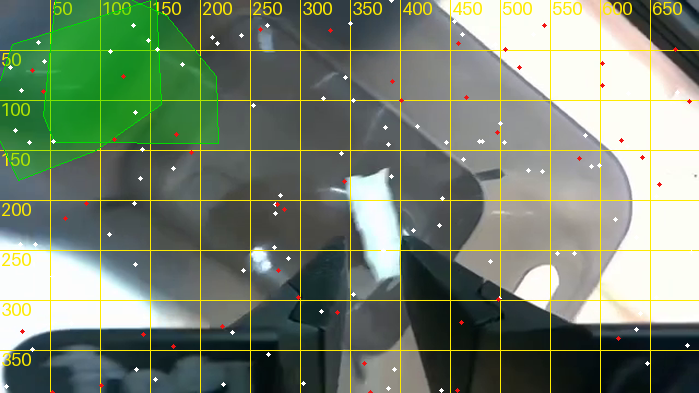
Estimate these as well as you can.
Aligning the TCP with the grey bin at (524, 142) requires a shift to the right.
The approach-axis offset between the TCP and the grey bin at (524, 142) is 11.2 cm.
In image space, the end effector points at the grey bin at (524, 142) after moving up.
